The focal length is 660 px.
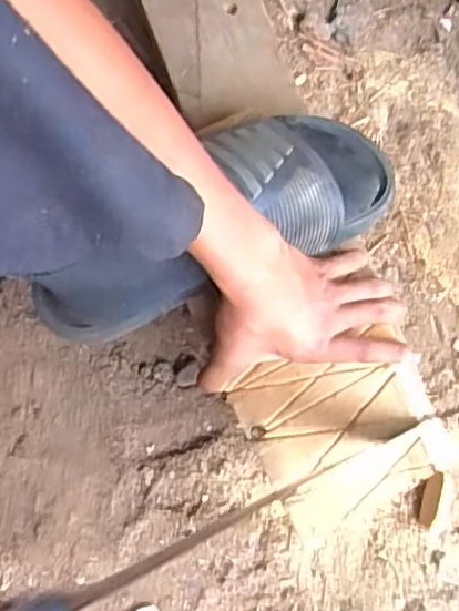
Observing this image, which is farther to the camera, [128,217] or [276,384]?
[276,384]

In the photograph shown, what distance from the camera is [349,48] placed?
655 millimetres

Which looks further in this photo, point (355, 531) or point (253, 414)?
point (355, 531)

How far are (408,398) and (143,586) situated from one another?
25.5 centimetres

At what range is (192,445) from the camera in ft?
1.81

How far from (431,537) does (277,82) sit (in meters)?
0.39

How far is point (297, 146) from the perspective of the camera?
17.79 inches

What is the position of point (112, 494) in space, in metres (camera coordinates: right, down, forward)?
(-0.094, 0.153, 0.550)

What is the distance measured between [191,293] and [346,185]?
0.443 ft

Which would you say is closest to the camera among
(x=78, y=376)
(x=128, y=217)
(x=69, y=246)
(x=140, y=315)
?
(x=128, y=217)

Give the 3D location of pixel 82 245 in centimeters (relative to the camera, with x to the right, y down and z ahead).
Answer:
(-6.6, -2.7, 30.6)

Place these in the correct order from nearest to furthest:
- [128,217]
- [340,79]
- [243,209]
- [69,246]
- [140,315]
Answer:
[128,217], [69,246], [243,209], [140,315], [340,79]

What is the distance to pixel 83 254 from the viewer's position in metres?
0.31

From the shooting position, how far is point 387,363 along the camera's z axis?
1.515 ft

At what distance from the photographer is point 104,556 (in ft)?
1.74

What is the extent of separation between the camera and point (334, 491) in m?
0.45

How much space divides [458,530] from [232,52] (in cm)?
43.7

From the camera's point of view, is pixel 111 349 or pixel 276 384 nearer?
pixel 276 384

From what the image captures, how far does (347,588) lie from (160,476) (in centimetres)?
17.2

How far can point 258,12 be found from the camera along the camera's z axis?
568 mm

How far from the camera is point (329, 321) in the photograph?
0.45 m

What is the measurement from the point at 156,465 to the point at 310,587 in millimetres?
155

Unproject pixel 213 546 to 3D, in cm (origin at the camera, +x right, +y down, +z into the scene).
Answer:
(-1.2, 19.0, 52.7)
